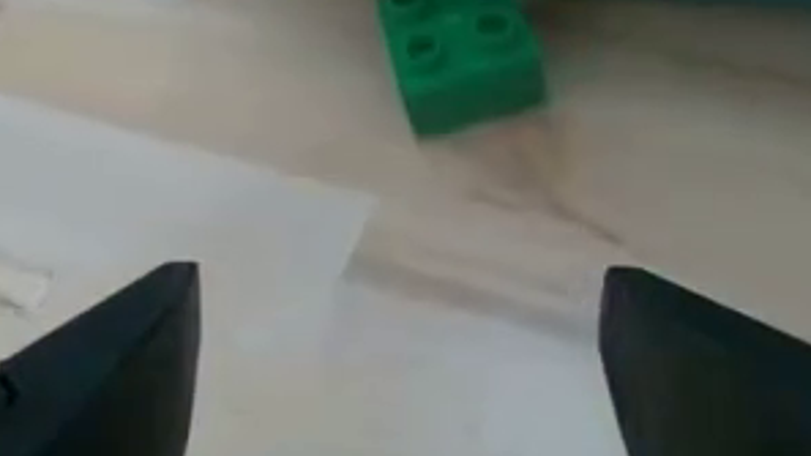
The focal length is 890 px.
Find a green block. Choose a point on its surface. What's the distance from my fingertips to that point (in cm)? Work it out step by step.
Where the fingertips would meet: pixel (405, 300), depth ≈ 10.9 cm
Green block: pixel (462, 45), depth ≈ 19.8 cm
Ahead = object depth - fingertip depth = 19.8 - 10.9 = 8.9 cm
Right of the fingertips ≈ 2.1 cm
Down from the fingertips ≈ -4.2 cm
Straight-line distance = √(ahead² + right² + down²) = √(8.9² + 2.1² + (-4.2)²) = 10.1 cm
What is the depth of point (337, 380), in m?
0.186
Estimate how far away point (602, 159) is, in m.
0.194
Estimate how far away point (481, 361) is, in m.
0.179
